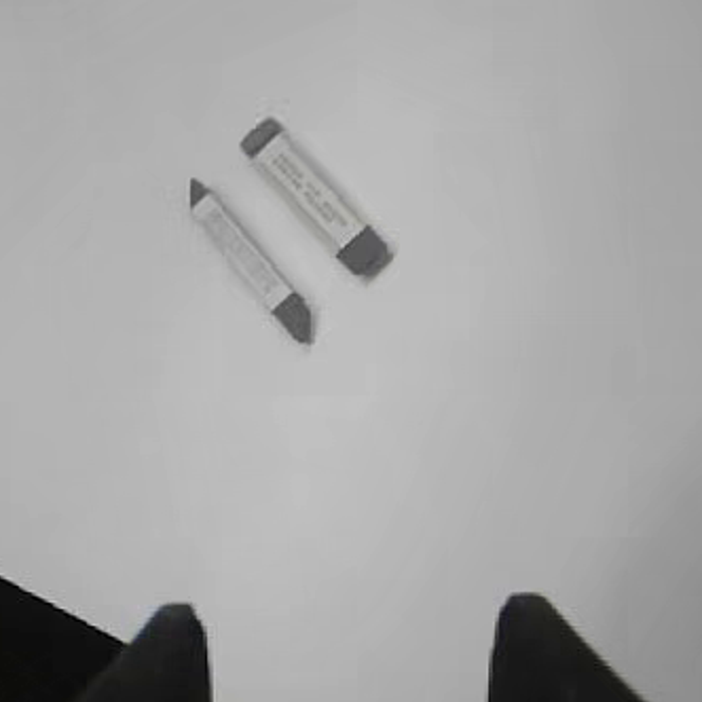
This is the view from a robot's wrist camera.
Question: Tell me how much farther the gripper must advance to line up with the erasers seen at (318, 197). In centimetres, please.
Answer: Ignoring sideways offset, the erasers seen at (318, 197) is ahead of the fingertips along the approach axis by 25.1 centimetres.

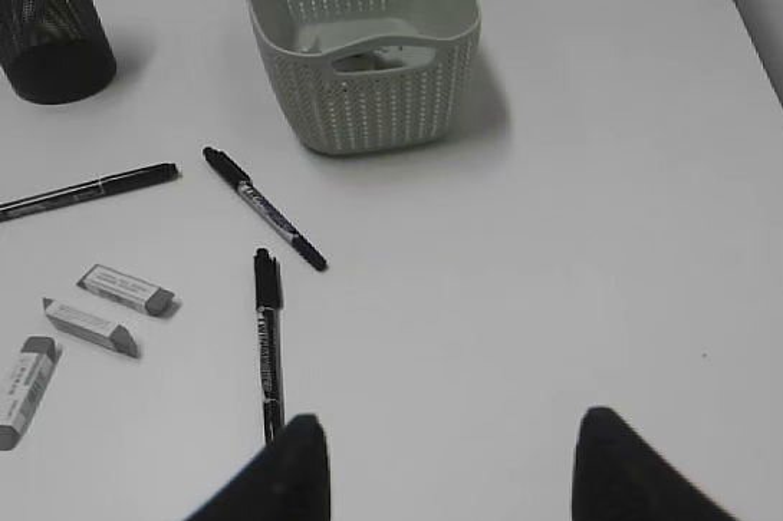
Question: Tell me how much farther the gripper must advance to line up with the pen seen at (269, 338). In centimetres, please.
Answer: Ignoring sideways offset, the pen seen at (269, 338) is ahead of the fingertips along the approach axis by 27.0 centimetres.

